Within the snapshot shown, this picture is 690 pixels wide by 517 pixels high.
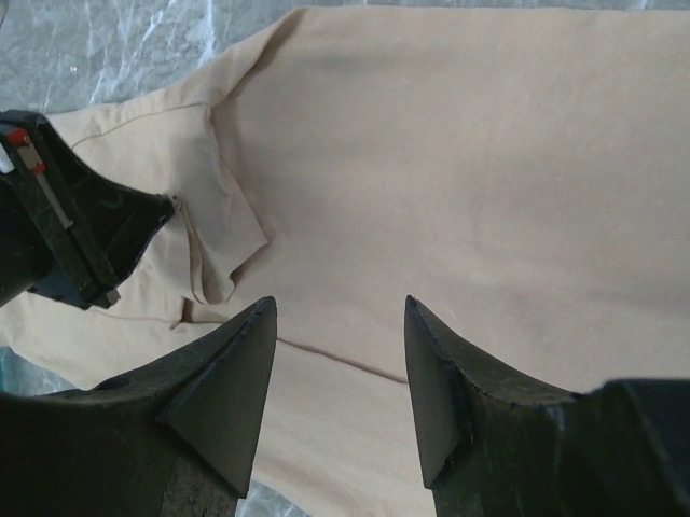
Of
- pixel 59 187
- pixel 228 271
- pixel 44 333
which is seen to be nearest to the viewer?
pixel 59 187

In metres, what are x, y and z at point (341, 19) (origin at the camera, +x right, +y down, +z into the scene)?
(-0.007, -0.133, 0.237)

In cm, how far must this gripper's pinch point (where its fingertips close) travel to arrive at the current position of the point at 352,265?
11.2

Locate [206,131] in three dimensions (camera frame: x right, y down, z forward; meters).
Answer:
(-0.099, -0.083, 0.284)

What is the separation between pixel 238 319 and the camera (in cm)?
12.3

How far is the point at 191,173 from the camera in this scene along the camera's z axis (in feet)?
0.98

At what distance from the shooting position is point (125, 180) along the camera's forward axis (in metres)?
0.31

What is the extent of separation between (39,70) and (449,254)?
0.38 m

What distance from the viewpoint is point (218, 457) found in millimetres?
89

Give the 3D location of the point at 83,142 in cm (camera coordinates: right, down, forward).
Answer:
(-20.1, -8.5, 31.3)

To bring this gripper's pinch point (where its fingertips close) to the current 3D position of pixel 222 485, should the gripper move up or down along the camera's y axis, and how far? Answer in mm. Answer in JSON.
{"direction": "down", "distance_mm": 31}

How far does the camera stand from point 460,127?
0.22 m

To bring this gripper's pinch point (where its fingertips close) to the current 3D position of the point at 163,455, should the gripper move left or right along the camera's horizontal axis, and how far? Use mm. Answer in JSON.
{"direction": "left", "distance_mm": 24}

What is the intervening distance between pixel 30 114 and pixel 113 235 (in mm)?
77

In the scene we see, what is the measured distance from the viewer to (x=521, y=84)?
0.669ft

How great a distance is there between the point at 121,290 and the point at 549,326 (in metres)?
0.33

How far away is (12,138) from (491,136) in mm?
212

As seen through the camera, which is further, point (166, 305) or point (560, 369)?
point (166, 305)

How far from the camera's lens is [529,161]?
20.8cm

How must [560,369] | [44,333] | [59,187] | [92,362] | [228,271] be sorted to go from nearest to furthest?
[59,187], [560,369], [228,271], [92,362], [44,333]

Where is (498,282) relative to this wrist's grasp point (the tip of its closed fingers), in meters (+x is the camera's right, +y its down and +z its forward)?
(0.082, -0.004, 0.075)

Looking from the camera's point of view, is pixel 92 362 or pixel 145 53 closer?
pixel 145 53

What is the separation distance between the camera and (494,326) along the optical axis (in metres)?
0.23

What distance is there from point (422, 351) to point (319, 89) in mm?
193

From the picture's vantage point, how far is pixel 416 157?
0.761 ft

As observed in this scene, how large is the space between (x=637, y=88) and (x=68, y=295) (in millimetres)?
286

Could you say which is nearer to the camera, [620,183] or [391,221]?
[620,183]
